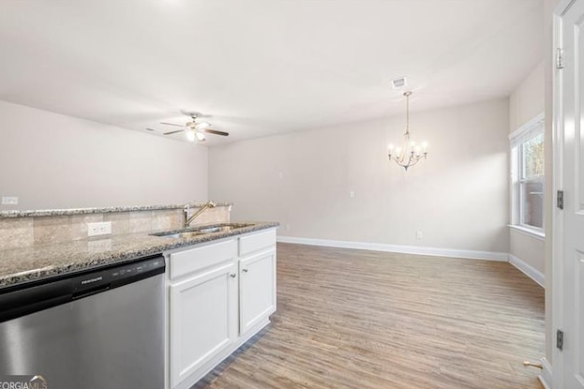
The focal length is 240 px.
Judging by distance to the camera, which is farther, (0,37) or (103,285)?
(0,37)

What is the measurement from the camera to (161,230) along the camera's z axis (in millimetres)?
1876

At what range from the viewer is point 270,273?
84.7 inches

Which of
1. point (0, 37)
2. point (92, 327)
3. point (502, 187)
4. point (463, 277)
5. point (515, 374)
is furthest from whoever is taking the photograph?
point (502, 187)

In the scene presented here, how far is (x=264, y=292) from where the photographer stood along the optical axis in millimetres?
2076

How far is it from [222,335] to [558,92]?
8.25ft

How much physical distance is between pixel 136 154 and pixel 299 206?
166 inches

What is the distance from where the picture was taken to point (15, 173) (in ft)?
13.5

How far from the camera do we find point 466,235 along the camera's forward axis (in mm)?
4362

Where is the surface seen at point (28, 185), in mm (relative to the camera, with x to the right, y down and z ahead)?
(-4736, -168, 4275)

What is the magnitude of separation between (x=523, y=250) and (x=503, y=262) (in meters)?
0.57

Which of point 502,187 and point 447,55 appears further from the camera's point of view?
point 502,187

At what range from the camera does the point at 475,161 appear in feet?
14.1

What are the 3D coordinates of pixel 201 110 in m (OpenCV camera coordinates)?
(-1.70, -1.57, 4.48)

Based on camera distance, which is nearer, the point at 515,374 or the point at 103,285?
the point at 103,285

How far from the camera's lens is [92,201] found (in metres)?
5.12

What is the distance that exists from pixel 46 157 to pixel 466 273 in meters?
7.44

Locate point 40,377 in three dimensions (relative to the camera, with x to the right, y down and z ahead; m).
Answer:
(-0.90, 0.65, 0.85)

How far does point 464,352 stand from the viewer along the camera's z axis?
178cm

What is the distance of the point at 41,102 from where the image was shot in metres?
4.06

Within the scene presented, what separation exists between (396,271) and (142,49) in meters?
4.37

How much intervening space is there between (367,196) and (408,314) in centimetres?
308

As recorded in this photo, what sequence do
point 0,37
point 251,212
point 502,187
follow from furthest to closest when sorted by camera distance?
point 251,212
point 502,187
point 0,37
